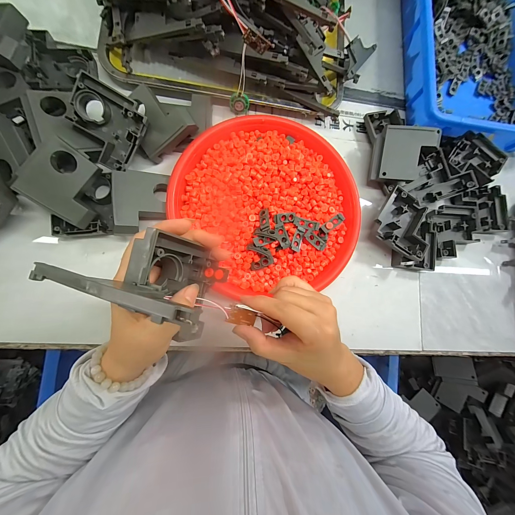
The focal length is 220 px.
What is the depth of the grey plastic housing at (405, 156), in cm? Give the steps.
Opposite edges: (372, 145), (439, 145)
Actual size ~ 9.7 cm
Size in the image = 439 - 372 = 67 px
Distance from the camera = focal length * actual size / size in the image = 220 * 9.7 / 67 = 31.9 cm
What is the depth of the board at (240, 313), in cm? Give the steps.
Opposite edges: (226, 315), (257, 315)
Actual size ~ 2.7 cm
Size in the image = 257 - 226 = 31 px
Distance from the camera = focal length * actual size / size in the image = 220 * 2.7 / 31 = 19.2 cm
